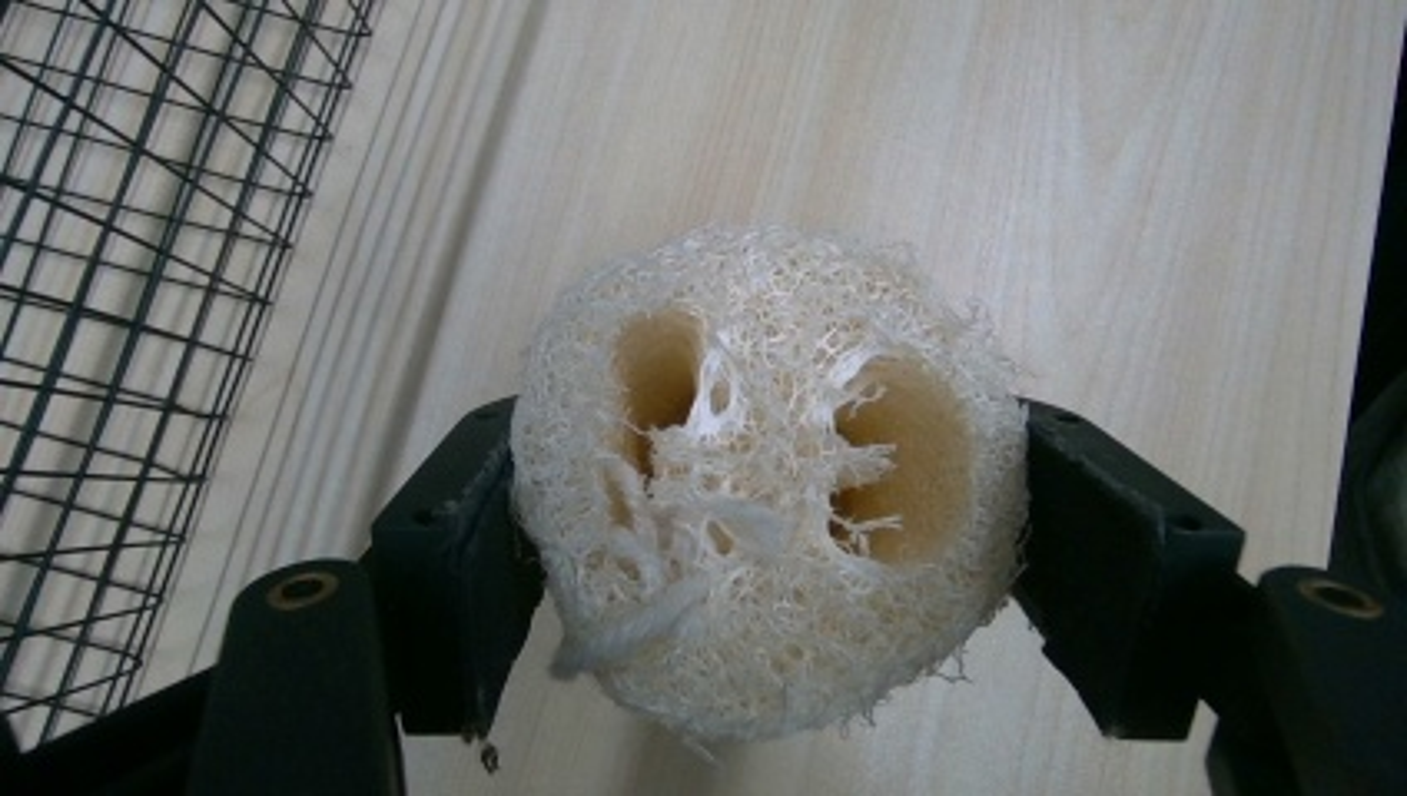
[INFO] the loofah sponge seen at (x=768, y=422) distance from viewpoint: 8.0 centimeters
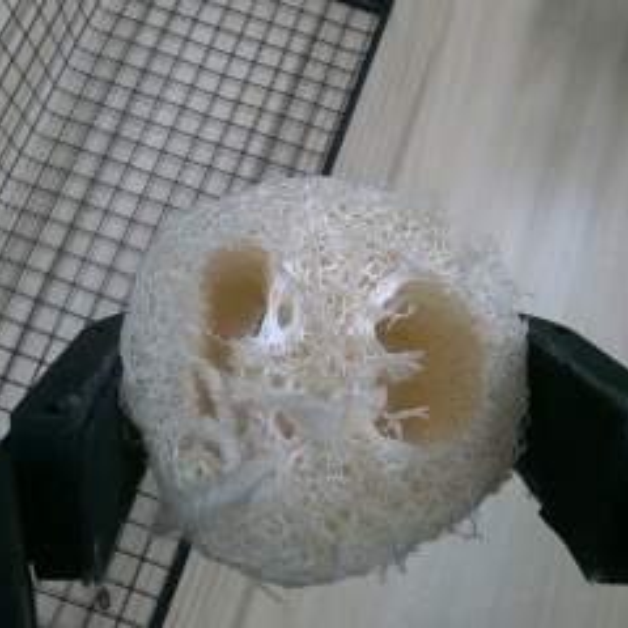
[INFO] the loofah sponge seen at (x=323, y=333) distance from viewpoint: 8.1 centimeters
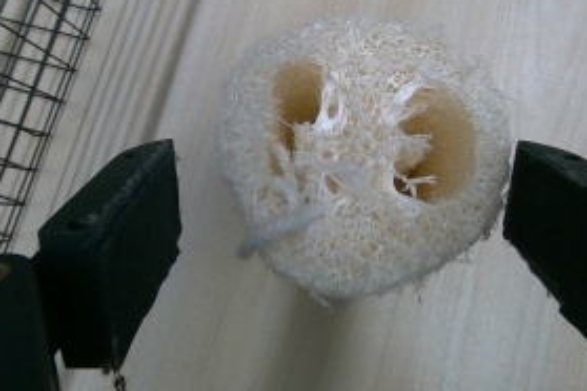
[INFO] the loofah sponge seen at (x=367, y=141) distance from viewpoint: 9.4 centimeters
